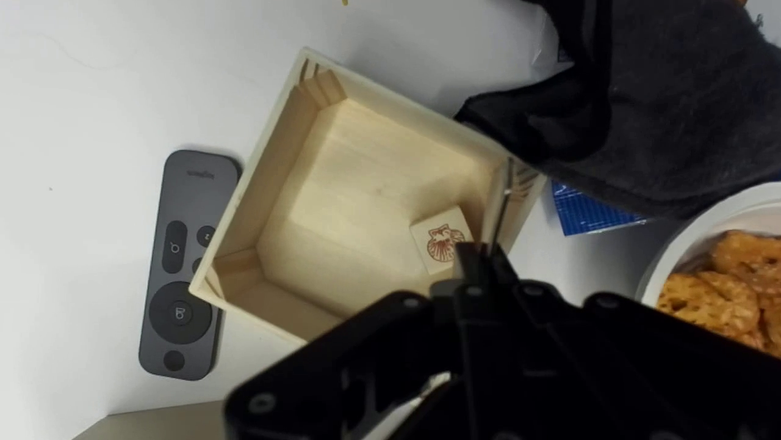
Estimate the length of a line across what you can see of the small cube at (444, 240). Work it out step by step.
Real size: about 3.0 cm
Endpoints: (419, 252), (470, 229)
Apparent size = sqrt((470 - 419)^2 + (252 - 229)^2) = 56 px
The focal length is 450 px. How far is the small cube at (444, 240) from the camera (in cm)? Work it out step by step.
Depth = focal length * real size / apparent size = 450 * 3.0 / 56 = 24.1 cm
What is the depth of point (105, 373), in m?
0.286
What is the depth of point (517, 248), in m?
0.270
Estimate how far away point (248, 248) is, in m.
0.263
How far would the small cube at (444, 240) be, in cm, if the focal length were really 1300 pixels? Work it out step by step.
Depth = focal length * real size / apparent size = 1300 * 3.0 / 56 = 69.6 cm
